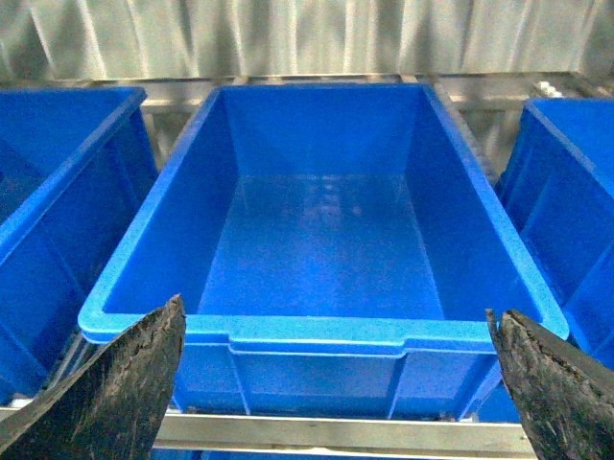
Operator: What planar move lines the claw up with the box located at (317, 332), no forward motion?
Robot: Left: 0.2 cm, down: 12.0 cm
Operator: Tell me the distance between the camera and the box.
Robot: Approximately 26.3 cm
